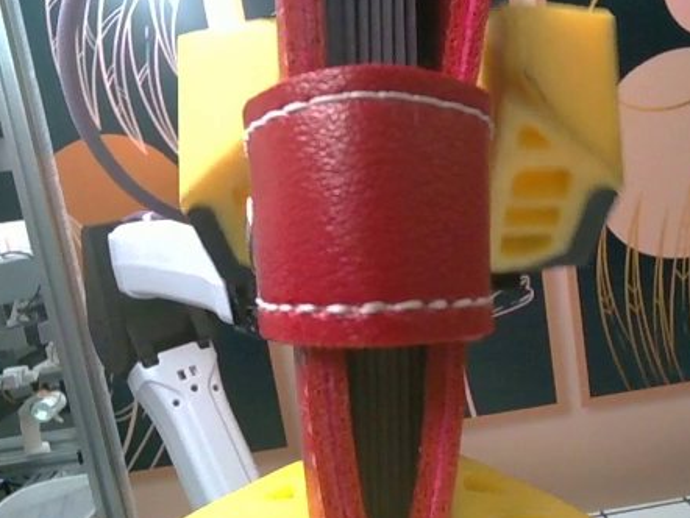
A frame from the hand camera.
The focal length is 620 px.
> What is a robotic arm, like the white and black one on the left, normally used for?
It is normally used to move, pick up and handle objects automatically.
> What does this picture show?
A red leather-like item with white stitching is held up close in front of yellow gripper parts, with a white and black robot arm and decorated wall panels behind it.
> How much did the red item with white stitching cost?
Can't tell from the photo.
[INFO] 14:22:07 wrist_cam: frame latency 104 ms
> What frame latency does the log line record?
The log records a frame latency of 104 ms.
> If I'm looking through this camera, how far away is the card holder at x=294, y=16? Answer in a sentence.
The distance between the camera and the card holder at x=294, y=16 comes out to 2.5 inches.
